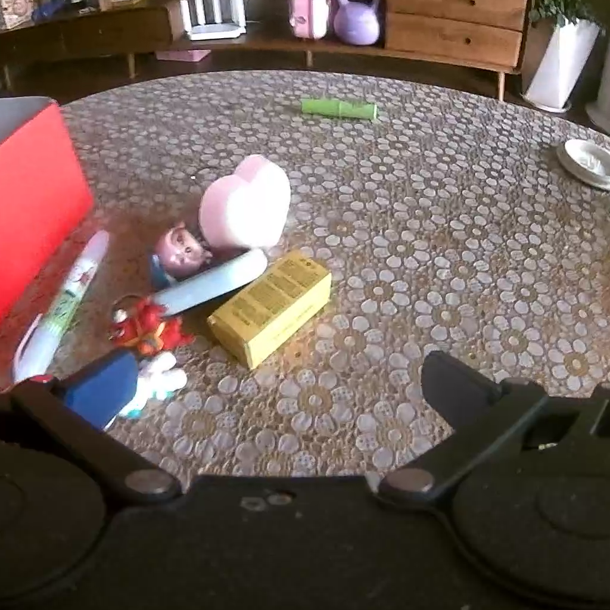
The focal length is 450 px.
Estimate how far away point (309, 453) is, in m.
0.21
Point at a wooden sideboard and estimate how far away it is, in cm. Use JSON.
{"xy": [464, 16], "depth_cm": 128.5}
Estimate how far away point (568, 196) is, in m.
0.35
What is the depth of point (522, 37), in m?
1.26
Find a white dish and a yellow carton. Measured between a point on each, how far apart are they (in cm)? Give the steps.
White dish: pixel (583, 159), depth ≈ 38.3 cm
Yellow carton: pixel (292, 291), depth ≈ 25.6 cm
Gap in the image plane ≈ 33.3 cm
Depth gap = 38.3 − 25.6 = 12.7 cm
Distance = √(gap in the image plane² + depth gap²) = √(33.3² + 12.7²) = 35.6 cm
